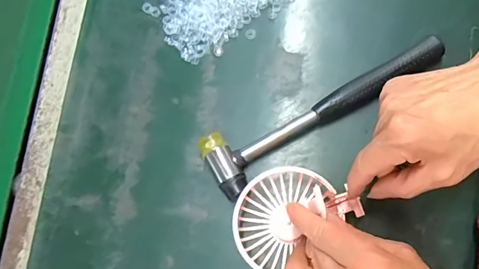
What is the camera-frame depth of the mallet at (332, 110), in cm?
34.7
